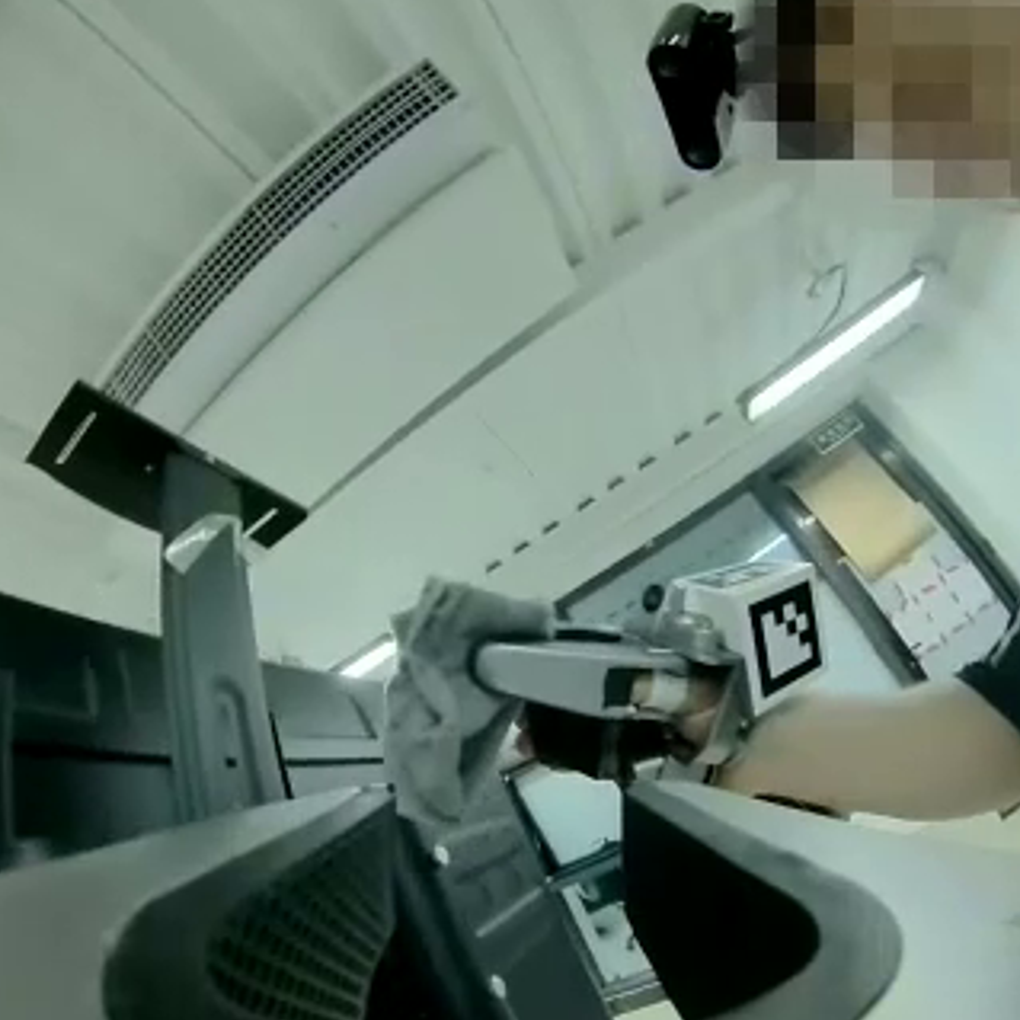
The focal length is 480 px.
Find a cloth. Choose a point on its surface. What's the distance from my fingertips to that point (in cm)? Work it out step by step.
Where the fingertips would meet: pixel (541, 781), depth: about 11.0 cm
Cloth: pixel (439, 711), depth: about 21.4 cm
Ahead = object depth - fingertip depth = 21.4 - 11.0 = 10.4 cm
Right of the fingertips: about -3.9 cm
Down from the fingertips: about 1.6 cm
Distance = sqrt(ahead^2 + right^2 + down^2) = sqrt(10.4^2 + (-3.9)^2 + 1.6^2) = 11.2 cm
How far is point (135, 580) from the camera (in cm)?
152.4
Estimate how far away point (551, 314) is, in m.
1.56
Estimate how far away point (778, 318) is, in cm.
226.2
